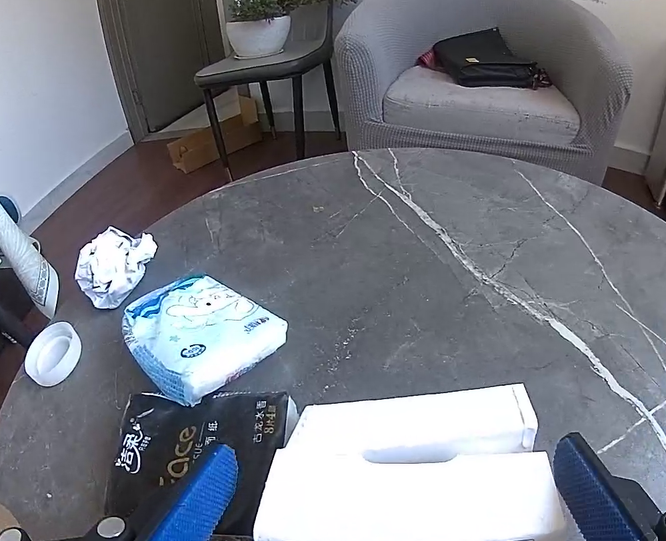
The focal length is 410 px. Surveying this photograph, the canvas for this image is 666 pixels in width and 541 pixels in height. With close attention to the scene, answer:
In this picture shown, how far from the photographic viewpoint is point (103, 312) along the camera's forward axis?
0.741ft

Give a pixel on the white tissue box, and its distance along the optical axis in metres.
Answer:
(412, 514), 0.079 metres

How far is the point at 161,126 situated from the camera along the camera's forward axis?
2263 mm

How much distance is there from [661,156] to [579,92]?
1.951 ft

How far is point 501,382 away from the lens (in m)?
0.16

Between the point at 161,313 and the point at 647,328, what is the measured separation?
0.789 ft

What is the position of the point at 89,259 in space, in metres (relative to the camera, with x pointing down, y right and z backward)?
(-0.011, -0.146, -0.213)

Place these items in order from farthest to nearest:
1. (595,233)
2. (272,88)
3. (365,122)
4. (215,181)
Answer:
(272,88)
(215,181)
(365,122)
(595,233)

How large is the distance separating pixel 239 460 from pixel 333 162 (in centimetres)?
25.0

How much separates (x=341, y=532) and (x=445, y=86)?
1076mm

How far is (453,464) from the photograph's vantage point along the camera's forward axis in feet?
0.30

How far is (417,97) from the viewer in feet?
2.99

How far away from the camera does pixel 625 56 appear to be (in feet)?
2.20

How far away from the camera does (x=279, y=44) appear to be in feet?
4.11

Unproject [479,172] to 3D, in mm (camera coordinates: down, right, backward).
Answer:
(-77, 108, -290)

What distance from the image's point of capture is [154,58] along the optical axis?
6.701 ft

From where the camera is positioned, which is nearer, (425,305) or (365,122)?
(425,305)

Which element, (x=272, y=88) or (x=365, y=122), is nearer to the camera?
(x=365, y=122)
